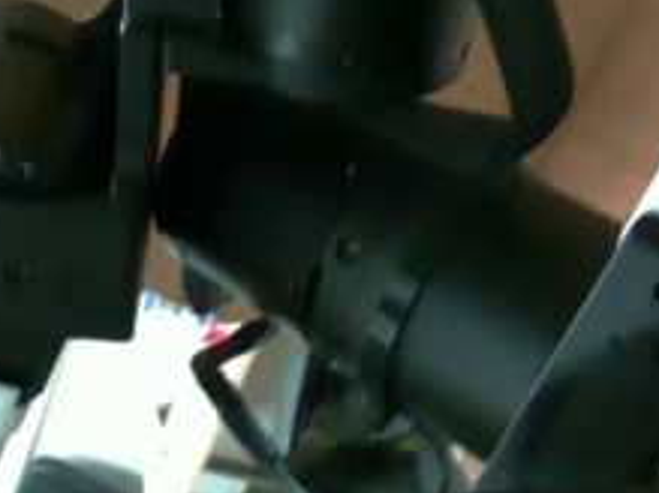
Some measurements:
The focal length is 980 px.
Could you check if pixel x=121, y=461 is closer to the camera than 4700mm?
Yes
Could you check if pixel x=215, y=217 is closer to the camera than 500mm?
Yes
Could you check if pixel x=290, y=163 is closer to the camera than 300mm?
Yes
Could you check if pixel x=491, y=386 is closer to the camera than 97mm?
No
